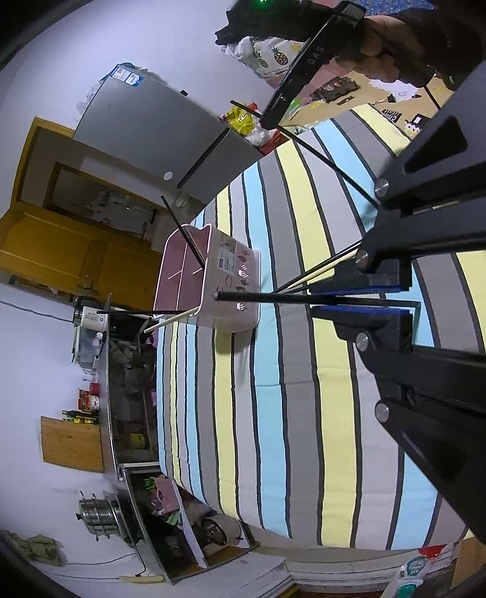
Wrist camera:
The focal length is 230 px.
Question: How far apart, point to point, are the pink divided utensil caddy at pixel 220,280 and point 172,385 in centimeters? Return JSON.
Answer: {"estimate_cm": 33.7}

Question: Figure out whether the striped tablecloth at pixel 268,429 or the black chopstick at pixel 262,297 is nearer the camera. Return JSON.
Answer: {"estimate": "black chopstick"}

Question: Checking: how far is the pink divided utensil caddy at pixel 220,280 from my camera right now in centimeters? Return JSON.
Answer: {"estimate_cm": 32.8}

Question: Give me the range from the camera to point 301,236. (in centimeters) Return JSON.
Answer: {"estimate_cm": 34.9}

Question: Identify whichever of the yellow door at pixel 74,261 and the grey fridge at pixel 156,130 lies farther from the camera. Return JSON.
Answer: {"estimate": "yellow door"}

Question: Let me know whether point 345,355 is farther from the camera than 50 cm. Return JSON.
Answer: {"estimate": false}

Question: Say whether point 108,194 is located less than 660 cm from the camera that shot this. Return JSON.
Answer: {"estimate": true}

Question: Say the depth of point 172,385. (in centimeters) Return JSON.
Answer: {"estimate_cm": 51.1}

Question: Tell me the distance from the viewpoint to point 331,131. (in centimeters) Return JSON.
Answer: {"estimate_cm": 35.3}

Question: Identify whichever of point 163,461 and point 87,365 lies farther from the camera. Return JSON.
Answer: {"estimate": "point 87,365"}

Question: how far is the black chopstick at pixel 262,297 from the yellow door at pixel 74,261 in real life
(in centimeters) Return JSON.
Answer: {"estimate_cm": 191.0}

